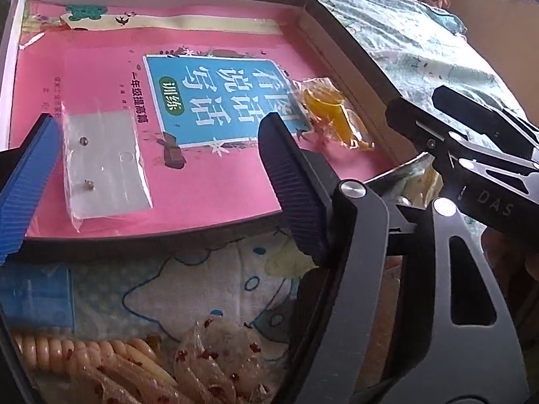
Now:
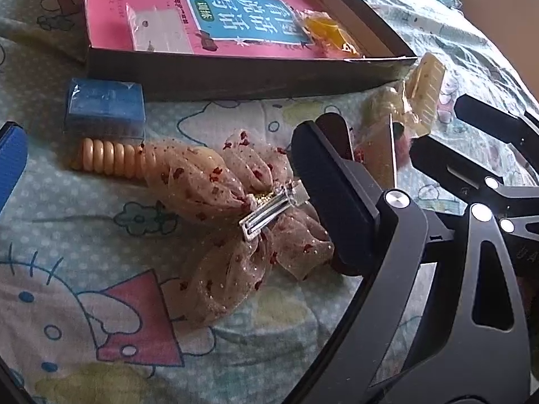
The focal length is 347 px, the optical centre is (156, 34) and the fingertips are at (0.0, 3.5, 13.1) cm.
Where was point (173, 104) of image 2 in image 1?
[118, 267]
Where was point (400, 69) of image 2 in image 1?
[415, 165]
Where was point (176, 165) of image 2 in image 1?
[110, 394]
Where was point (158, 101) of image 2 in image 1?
[98, 264]
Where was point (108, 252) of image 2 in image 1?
out of view
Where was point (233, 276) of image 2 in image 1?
out of view
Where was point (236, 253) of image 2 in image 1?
out of view
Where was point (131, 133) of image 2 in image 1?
[57, 331]
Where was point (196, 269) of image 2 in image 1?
out of view
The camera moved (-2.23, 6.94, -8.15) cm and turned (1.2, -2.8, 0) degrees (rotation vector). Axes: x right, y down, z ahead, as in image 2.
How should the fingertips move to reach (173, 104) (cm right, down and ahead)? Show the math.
In image 1: (118, 267)
Lens distortion: too large to triangulate
Depth ≈ 21.6 cm
Right of the camera ≈ 1.0 cm
Down from the camera ≈ 4.5 cm
From the fingertips = (right, down, depth) - fingertips = (1.0, 4.5, 21.6) - (0.0, 3.5, 13.1) = (1.0, 1.0, 8.5) cm
Between the fingers? no
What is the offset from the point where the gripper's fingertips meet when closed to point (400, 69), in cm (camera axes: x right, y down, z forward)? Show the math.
In image 1: (415, 165)
Lens distortion: too large to triangulate
Depth ≈ 26.1 cm
Right of the camera ≈ 22.5 cm
Down from the camera ≈ 3.3 cm
From the fingertips = (right, down, depth) - fingertips = (22.5, 3.3, 26.1) - (0.0, 3.5, 13.1) = (22.5, -0.2, 13.0) cm
Between the fingers? no
